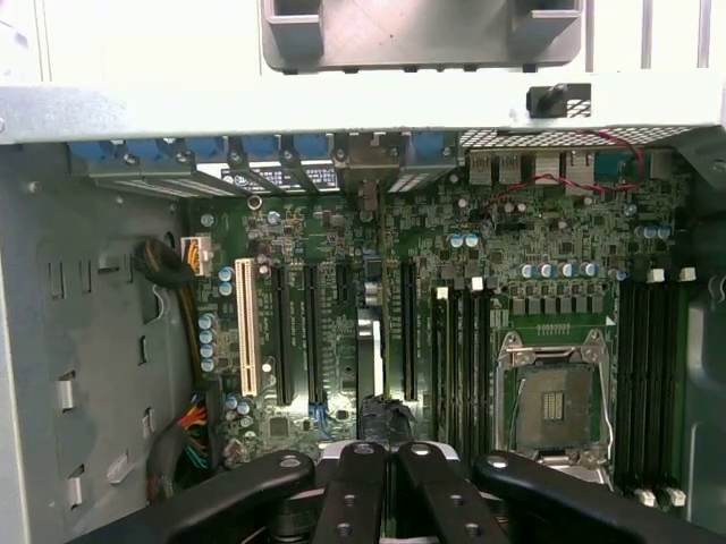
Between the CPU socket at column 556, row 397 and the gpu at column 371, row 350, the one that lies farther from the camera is the CPU socket.
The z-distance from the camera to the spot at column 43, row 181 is 15.7 cm.
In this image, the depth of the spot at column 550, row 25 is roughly 26.3 cm.
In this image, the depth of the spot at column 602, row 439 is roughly 29.8 cm.
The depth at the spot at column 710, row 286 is 27.6 cm.
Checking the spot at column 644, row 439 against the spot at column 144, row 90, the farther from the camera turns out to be the spot at column 644, row 439.
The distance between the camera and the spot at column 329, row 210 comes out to 28.1 cm.
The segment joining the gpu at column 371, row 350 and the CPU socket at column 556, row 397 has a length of 15.1 cm.
